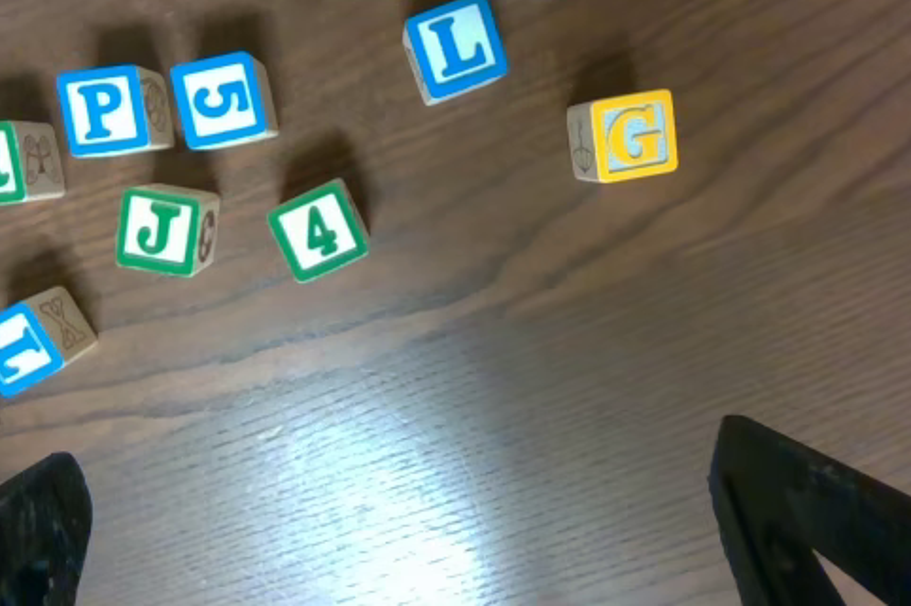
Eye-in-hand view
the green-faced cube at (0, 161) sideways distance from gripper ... left 14.1 cm
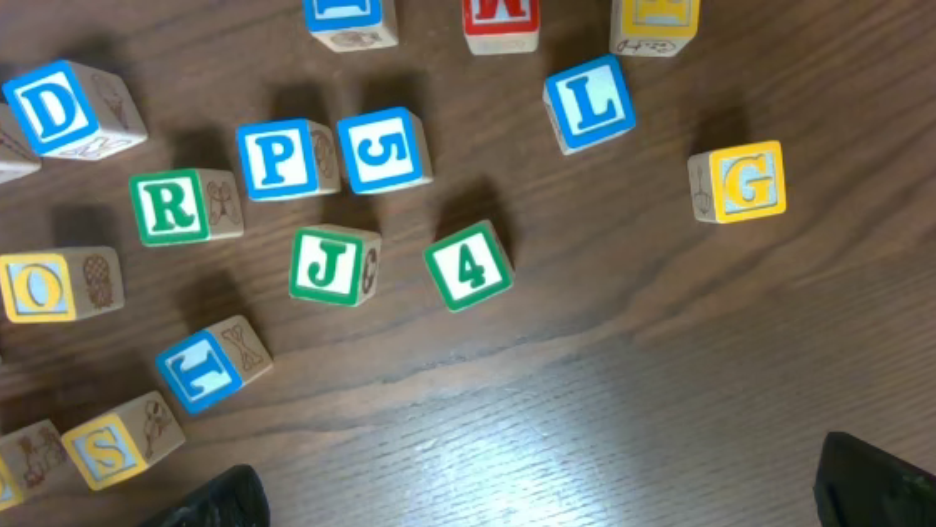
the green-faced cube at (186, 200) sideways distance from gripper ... left 14.2 cm
